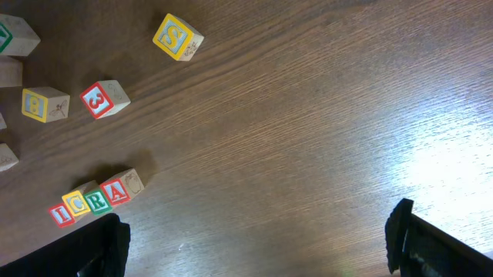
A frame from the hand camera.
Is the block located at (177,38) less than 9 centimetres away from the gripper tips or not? no
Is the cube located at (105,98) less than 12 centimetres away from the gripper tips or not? no
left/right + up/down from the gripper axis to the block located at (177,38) 6.2 centimetres to the left, 5.9 centimetres up
